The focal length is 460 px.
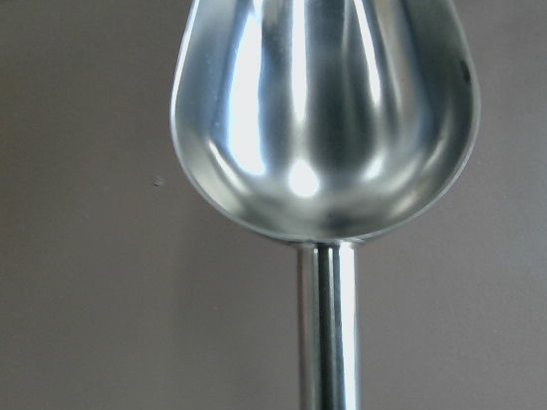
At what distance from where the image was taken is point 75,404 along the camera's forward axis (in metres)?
0.318

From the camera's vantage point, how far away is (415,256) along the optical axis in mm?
322

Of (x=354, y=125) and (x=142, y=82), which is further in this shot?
(x=142, y=82)

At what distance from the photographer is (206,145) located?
0.139 metres

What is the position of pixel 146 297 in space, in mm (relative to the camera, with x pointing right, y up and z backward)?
(-88, -64, -319)

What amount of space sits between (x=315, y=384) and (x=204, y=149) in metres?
0.074

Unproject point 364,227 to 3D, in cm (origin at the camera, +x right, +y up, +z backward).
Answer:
(2.6, -0.6, -12.9)

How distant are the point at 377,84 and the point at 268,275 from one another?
201 millimetres

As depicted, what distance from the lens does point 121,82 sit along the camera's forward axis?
0.318 meters

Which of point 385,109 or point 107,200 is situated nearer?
point 385,109

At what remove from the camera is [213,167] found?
0.137 metres

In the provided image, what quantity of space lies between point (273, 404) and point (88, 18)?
0.296 meters

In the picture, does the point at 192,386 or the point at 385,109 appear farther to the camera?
the point at 192,386

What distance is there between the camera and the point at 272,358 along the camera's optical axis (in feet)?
1.051

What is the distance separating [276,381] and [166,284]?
10.2cm

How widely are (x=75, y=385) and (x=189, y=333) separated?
8.5cm

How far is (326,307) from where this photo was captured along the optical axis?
4.29 inches

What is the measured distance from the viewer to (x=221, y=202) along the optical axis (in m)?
0.132

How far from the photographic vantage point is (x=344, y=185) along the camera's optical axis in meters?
0.136

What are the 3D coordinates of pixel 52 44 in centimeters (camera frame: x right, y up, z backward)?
(-15.1, 11.0, -31.8)

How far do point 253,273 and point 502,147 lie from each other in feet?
0.653
